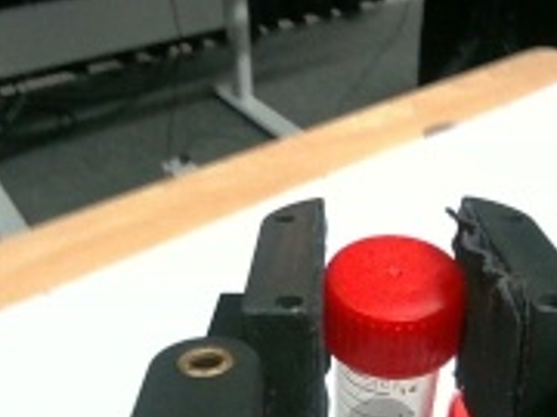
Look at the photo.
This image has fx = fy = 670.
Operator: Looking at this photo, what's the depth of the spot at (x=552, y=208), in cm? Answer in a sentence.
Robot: The distance from the camera to the spot at (x=552, y=208) is 43.6 cm.
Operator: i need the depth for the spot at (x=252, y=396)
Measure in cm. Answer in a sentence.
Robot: The picture puts the spot at (x=252, y=396) at a depth of 6.6 cm.
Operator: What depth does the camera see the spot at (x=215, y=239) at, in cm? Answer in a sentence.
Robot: The distance from the camera to the spot at (x=215, y=239) comes out to 42.1 cm.
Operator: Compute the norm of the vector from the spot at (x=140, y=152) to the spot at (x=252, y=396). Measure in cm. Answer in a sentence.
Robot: The spot at (x=140, y=152) and the spot at (x=252, y=396) sit about 180.5 cm from each other.
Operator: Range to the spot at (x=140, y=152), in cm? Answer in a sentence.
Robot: The distance from the camera to the spot at (x=140, y=152) is 182.7 cm.
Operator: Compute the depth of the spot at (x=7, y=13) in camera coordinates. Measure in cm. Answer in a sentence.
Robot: The range from the camera to the spot at (x=7, y=13) is 161.0 cm.
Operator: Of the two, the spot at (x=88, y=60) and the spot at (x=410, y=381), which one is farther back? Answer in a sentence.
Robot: Between the spot at (x=88, y=60) and the spot at (x=410, y=381), the one lying at greater depth is the spot at (x=88, y=60).
